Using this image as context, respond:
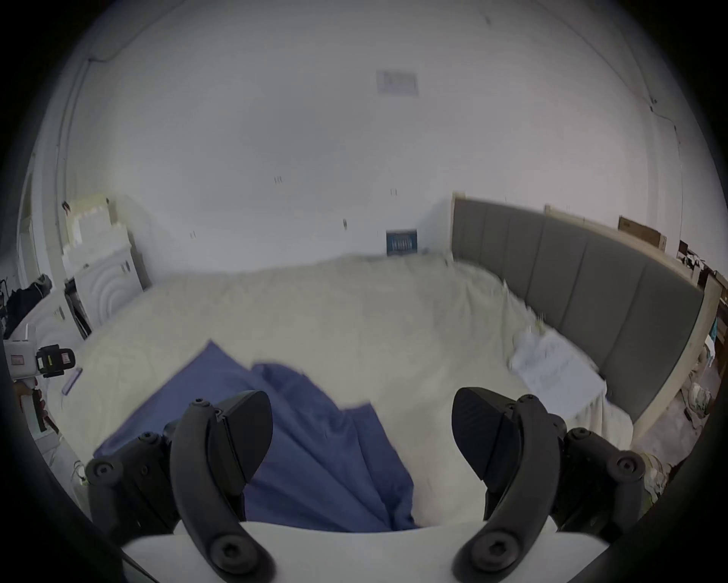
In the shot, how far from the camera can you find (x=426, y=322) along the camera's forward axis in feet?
2.08

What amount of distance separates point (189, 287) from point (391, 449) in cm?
144.6

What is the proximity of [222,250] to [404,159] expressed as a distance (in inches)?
46.51

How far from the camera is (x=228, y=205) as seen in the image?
1013 millimetres

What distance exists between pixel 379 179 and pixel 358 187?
0.413ft

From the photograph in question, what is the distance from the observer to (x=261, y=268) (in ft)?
3.92

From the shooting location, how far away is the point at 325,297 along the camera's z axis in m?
0.86

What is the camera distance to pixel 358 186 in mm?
1059

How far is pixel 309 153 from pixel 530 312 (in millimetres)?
1200

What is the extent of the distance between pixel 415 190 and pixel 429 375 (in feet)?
3.27

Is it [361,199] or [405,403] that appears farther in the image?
[361,199]

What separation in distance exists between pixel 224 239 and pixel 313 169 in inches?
26.04

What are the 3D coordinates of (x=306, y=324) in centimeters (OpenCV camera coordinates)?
(-19.2, 10.7, 69.0)

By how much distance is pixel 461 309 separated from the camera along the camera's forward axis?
65.5 centimetres

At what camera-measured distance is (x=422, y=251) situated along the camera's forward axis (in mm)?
1244

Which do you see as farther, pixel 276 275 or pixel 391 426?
pixel 276 275

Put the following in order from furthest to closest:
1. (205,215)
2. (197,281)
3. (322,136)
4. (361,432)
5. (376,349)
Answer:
(197,281) → (205,215) → (322,136) → (376,349) → (361,432)

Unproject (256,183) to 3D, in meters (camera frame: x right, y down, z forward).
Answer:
(-0.591, -0.594, 0.988)

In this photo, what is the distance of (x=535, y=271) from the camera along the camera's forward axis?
49.6 centimetres

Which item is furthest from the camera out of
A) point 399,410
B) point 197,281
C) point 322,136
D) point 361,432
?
point 197,281

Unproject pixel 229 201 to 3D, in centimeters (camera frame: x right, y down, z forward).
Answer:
(-77.0, -51.8, 100.3)

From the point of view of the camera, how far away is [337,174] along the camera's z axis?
1023 mm

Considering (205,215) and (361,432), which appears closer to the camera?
(361,432)
